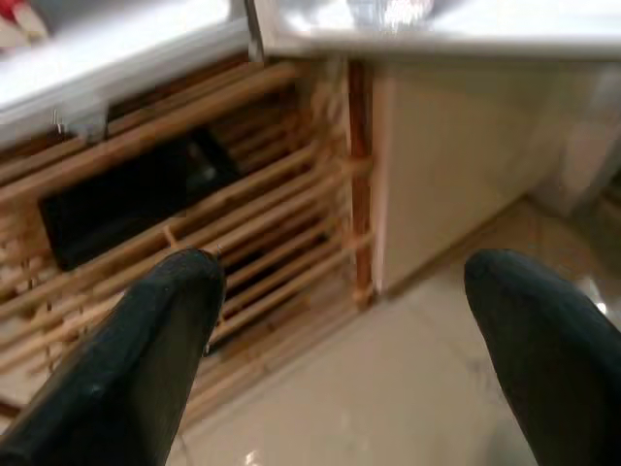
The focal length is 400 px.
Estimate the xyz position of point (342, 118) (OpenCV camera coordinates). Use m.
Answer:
(0.042, -0.165, 0.554)

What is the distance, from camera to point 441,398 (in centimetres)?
80.9

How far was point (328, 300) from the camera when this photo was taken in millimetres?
931

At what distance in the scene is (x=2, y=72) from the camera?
36.1 centimetres

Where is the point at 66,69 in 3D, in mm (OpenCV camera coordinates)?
(-224, -152, 355)

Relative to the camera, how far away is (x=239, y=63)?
0.412m

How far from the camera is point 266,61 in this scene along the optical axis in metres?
0.406

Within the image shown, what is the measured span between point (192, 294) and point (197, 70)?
0.383m

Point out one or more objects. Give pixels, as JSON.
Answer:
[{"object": "black box", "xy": [126, 198]}]

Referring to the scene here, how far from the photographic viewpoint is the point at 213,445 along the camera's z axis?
80.6 centimetres

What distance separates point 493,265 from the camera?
88 millimetres

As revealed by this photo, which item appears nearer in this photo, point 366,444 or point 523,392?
point 523,392

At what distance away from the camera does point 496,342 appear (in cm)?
9.0

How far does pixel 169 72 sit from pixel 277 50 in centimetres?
11.1

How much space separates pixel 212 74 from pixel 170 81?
4.3cm

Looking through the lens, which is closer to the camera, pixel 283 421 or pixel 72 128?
pixel 72 128

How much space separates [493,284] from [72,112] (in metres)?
0.408

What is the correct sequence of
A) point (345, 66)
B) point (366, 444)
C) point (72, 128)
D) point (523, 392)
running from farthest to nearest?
point (366, 444), point (345, 66), point (72, 128), point (523, 392)
